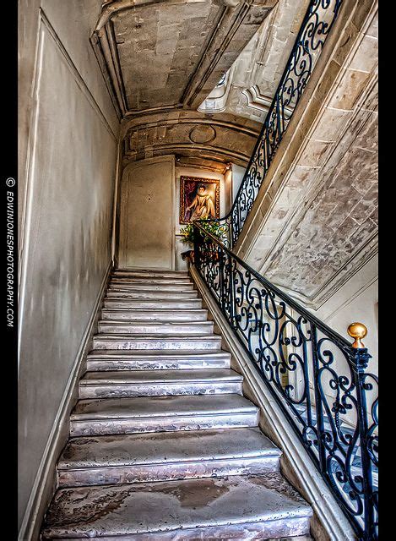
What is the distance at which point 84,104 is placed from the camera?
2557mm

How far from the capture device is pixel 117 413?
7.02 ft

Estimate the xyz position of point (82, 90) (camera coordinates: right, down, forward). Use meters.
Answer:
(-0.90, -1.39, 2.44)

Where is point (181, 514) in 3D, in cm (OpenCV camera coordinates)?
(-8, 118, 153)

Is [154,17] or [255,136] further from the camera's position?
[255,136]

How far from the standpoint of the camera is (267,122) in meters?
4.17

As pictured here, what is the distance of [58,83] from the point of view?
1861 mm

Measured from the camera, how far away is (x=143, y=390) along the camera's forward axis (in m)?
2.48

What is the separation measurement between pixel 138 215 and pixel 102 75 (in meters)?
4.33

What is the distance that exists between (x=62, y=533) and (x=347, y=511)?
1.32 metres

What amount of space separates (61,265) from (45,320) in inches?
16.0

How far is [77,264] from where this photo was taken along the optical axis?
7.85 feet

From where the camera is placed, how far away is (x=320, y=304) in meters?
5.43

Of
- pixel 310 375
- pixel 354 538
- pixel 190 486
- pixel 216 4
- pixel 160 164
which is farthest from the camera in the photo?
pixel 160 164

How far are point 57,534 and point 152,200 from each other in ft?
22.3

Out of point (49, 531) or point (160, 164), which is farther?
point (160, 164)

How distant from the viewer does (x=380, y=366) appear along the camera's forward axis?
1087 millimetres

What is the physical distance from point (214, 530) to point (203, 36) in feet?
13.1

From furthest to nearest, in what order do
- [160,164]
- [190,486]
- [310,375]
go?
[160,164] > [310,375] > [190,486]

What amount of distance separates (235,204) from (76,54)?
377 centimetres

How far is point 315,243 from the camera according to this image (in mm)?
4320

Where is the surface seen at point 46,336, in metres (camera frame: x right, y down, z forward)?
(-0.82, 0.36, 1.69)

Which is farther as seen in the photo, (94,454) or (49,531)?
(94,454)
